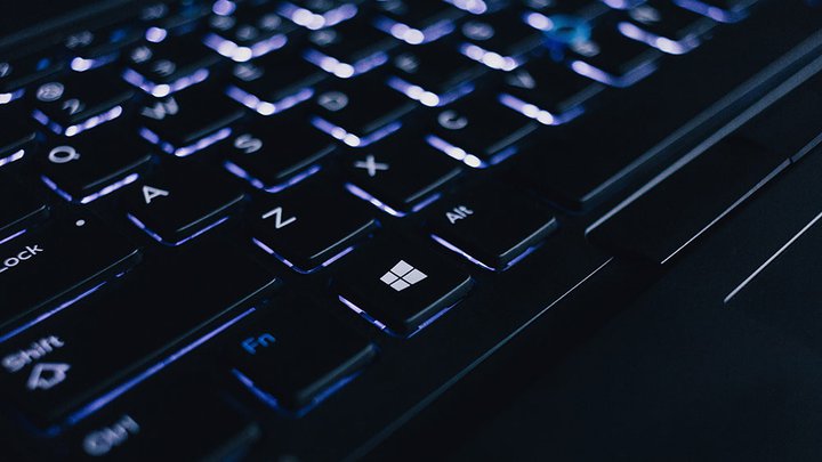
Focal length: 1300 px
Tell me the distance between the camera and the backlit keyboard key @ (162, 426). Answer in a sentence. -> The backlit keyboard key @ (162, 426) sits 6.1 in from the camera.
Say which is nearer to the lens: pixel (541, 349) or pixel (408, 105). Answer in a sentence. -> In the depth comparison of pixel (541, 349) and pixel (408, 105), the closer one is pixel (541, 349).
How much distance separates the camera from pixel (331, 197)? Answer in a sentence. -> Along the camera's viewing axis, pixel (331, 197) is 7.4 in out.
